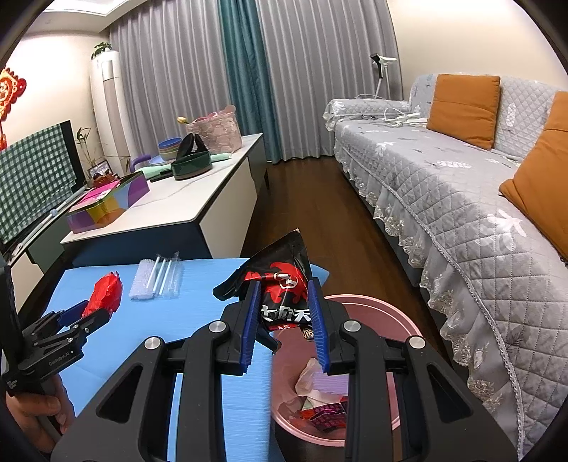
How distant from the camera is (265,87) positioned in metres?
1.694

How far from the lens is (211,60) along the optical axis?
5.015ft

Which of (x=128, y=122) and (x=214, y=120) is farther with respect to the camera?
(x=128, y=122)

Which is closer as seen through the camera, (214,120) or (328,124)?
(214,120)

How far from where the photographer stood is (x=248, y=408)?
186mm

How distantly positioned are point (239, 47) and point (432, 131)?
1.787 meters

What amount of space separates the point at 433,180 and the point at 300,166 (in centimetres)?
160.2

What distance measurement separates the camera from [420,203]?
0.478 m

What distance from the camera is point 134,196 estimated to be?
545 millimetres

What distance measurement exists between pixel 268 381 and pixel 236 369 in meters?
0.203

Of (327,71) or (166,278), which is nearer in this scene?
(166,278)

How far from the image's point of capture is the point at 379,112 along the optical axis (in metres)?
1.332

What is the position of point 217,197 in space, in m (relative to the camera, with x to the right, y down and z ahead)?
(-0.158, -0.087, 0.502)

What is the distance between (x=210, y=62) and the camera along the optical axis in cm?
153.5

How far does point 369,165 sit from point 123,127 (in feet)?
7.057

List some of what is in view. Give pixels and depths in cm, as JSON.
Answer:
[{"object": "pink bin", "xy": [408, 331], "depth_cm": 27.4}, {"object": "grey quilted sofa", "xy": [444, 185], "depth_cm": 37.6}]

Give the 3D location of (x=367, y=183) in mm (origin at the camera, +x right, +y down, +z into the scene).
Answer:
(370, -221, 899)

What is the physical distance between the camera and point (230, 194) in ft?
1.987
